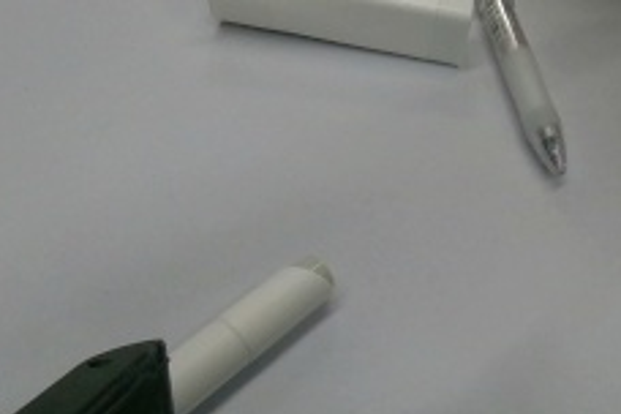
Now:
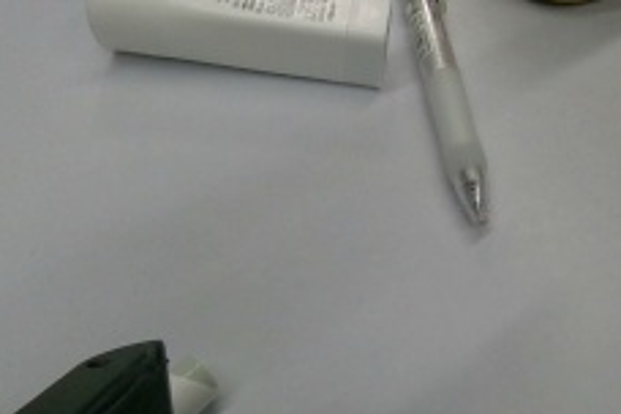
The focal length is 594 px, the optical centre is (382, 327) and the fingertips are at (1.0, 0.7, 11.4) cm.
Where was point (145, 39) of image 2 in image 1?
[254, 9]
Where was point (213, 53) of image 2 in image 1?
[312, 25]
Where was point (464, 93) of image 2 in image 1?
[536, 64]
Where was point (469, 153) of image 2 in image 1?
[545, 116]
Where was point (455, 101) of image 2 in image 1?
[528, 71]
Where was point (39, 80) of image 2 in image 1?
[152, 41]
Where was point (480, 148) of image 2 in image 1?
[555, 111]
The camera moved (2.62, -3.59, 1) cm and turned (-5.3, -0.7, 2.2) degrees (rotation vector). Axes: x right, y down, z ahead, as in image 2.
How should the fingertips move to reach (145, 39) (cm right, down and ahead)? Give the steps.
Same point in image 1: (254, 9)
Lens distortion: small
Without the rotation = (254, 9) rotated by (5.3, 0.7, -2.2) degrees = (241, -59)
Parallax in y = -59 − 39 = -98 px
Pixels from centre = -59 − 327 = -386 px
Depth = (focal length × move down − pixels from centre × move ahead) ÷ parallax = (594 × (-3.59) − (-386) × 1) ÷ (-98) = (-2132.46 − (-386)) ÷ (-98) = -1746.46 ÷ (-98) = 17.8 cm
Right of the camera = (x − centre x) × depth ÷ focal length = (145 − 382) × 17.8 ÷ 594 = -7.1 cm
Down from the camera = (y − centre y) × depth ÷ focal length = (39 − 327) × 17.8 ÷ 594 = -8.6 cm
From the fingertips = (right, down, depth) − fingertips = (-7.1, -8.6, 17.8) − (1.0, 0.7, 11.4) = (-8.1, -9.3, 6.4) cm
Between the fingers? no
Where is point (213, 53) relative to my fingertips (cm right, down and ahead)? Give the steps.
Same point in image 1: (312, 25)
Lens distortion: small
Without the rotation = (312, 25) rotated by (5.3, 0.7, -2.2) degrees = (303, -44)
Parallax in y = -44 − 53 = -97 px
Pixels from centre = -44 − 327 = -371 px
Depth = (focal length × move down − pixels from centre × move ahead) ÷ parallax = (594 × (-3.59) − (-371) × 1) ÷ (-97) = (-2132.46 − (-371)) ÷ (-97) = -1761.46 ÷ (-97) = 18.2 cm
Right of the camera = (x − centre x) × depth ÷ focal length = (213 − 382) × 18.2 ÷ 594 = -5.2 cm
Down from the camera = (y − centre y) × depth ÷ focal length = (53 − 327) × 18.2 ÷ 594 = -8.4 cm
From the fingertips = (right, down, depth) − fingertips = (-5.2, -8.4, 18.2) − (1.0, 0.7, 11.4) = (-6.2, -9.1, 6.8) cm
Between the fingers? no
